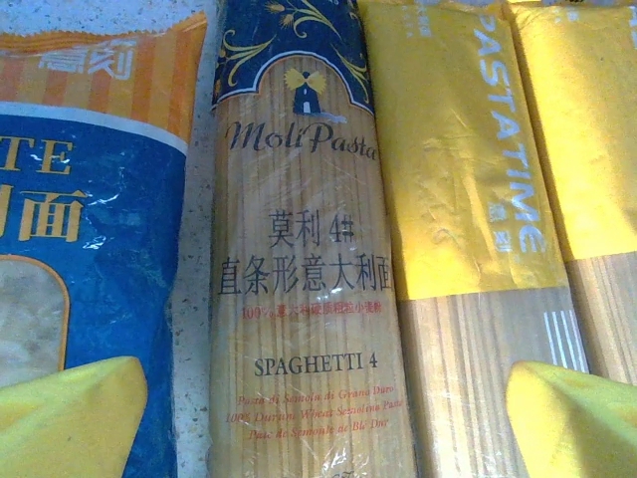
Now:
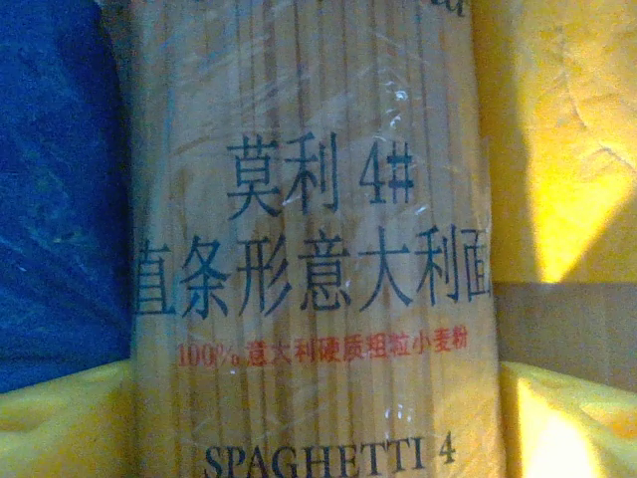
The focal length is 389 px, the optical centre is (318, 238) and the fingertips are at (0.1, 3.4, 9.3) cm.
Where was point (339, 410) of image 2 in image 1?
[321, 338]
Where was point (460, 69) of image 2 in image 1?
[374, 184]
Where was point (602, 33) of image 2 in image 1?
[435, 177]
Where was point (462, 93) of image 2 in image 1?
[375, 195]
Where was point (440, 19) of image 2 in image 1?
[364, 161]
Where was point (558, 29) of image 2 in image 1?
[417, 173]
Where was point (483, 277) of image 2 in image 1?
[387, 280]
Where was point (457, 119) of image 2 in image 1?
[373, 207]
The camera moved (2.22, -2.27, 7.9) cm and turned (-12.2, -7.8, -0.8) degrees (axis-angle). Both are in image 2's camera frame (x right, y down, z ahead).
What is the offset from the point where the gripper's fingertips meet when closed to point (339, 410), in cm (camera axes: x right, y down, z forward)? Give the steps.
In image 1: (321, 338)
Lens distortion: small
Corrected for the turn = (321, 338) rotated by (12.2, 7.8, 0.8) degrees = (373, 254)
Disparity in y = 254 - 410 = -156 px
Pixels from centre = 254 - 238 = 16 px
Depth = (focal length * move down - pixels from centre * move ahead) / disparity = (389 * (-2.27) - 16 * 7.9) / (-156) = (-883.03 - 126.4) / (-156) = -1009.43 / (-156) = 6.5 cm
Right of the camera = (x - centre x) * depth / focal length = (339 - 318) * 6.5 / 389 = 0.4 cm
Down from the camera = (y - centre y) * depth / focal length = (410 - 238) * 6.5 / 389 = 2.9 cm
From the fingertips = (right, down, depth) - fingertips = (0.4, 2.9, 6.5) - (0.1, 3.4, 9.3) = (0.3, -0.5, -2.8) cm
Would closing now pinch that exact spot? maybe
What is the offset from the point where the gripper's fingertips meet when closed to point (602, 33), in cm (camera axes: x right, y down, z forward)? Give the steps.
In image 1: (435, 177)
Lens distortion: small
Corrected for the turn = (435, 177) rotated by (12.2, 7.8, 0.8) degrees = (507, 84)
Disparity in x = 507 - 602 = -95 px
Pixels from centre = 507 - 318 = 189 px
Depth = (focal length * move right - pixels from centre * move ahead) / disparity = (389 * 2.22 - 189 * 7.9) / (-95) = (863.58 - 1493.1) / (-95) = -629.52 / (-95) = 6.6 cm
Right of the camera = (x - centre x) * depth / focal length = (602 - 318) * 6.6 / 389 = 4.8 cm
Down from the camera = (y - centre y) * depth / focal length = (33 - 238) * 6.6 / 389 = -3.5 cm
From the fingertips = (right, down, depth) - fingertips = (4.8, -3.5, 6.6) - (0.1, 3.4, 9.3) = (4.7, -6.9, -2.7) cm
Would closing now pinch that exact spot? no
